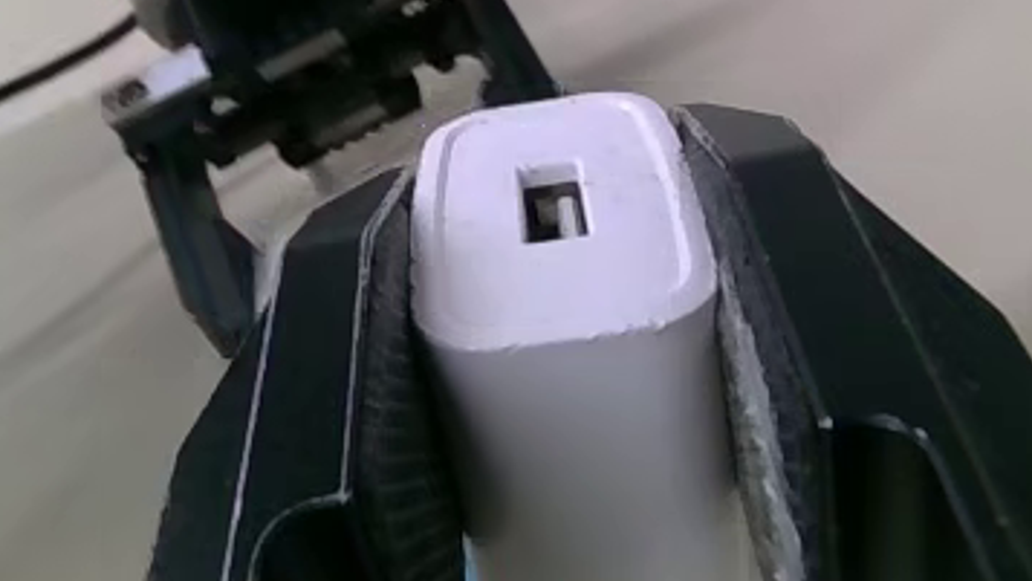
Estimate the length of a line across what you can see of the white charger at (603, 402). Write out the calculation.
Actual span ≈ 1.9 cm
Edges: (454, 432), (721, 380)
Span in the image = √((721 − 454)² + (432 − 380)²) = 272 px
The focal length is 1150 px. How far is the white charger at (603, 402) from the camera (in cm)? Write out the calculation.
Distance from the camera = focal length × actual span / span in the image = 1150 × 1.9 / 272 = 8.0 cm
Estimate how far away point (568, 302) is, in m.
0.077
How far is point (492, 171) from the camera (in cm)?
9.1
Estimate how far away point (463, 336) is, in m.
0.077
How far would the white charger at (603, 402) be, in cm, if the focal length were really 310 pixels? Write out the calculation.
Distance from the camera = focal length × actual span / span in the image = 310 × 1.9 / 272 = 2.2 cm
